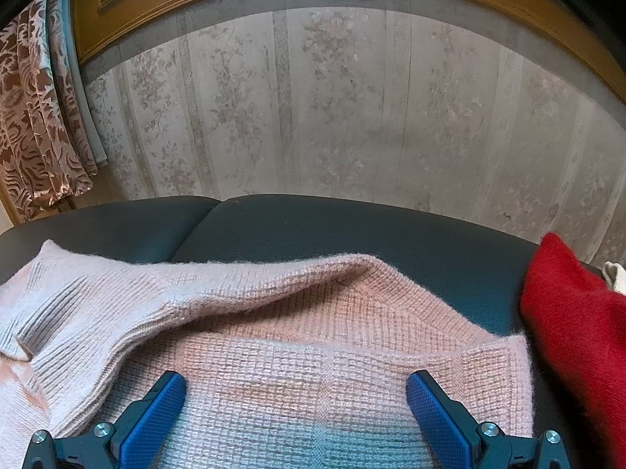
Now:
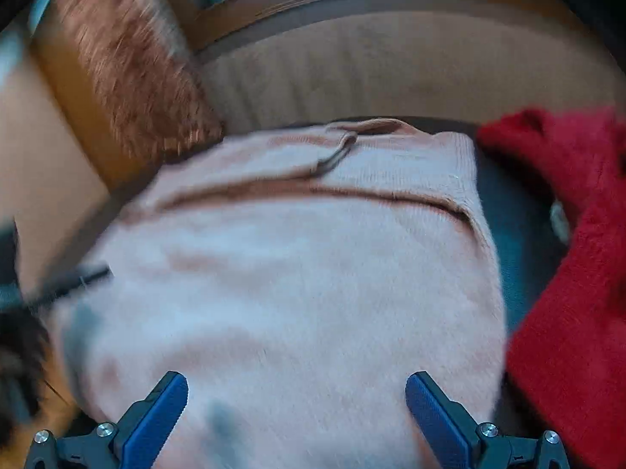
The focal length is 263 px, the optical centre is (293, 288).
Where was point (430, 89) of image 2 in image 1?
[405, 138]
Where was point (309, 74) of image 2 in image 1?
[219, 97]
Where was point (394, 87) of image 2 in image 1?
[350, 128]
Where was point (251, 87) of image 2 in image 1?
[140, 114]
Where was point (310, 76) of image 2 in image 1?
[220, 100]
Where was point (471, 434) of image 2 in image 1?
on the gripper
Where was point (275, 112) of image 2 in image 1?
[166, 153]
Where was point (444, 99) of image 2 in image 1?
[424, 156]
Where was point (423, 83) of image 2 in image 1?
[396, 128]
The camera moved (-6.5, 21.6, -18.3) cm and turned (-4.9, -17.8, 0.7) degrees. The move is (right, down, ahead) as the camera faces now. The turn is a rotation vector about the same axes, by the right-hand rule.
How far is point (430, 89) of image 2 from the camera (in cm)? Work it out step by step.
In image 1: (405, 138)
Lens distortion: too large to triangulate
Estimated depth ≈ 42.7 cm
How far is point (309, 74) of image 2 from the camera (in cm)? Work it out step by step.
In image 1: (219, 97)
Lens distortion: too large to triangulate
Estimated depth ≈ 52.4 cm
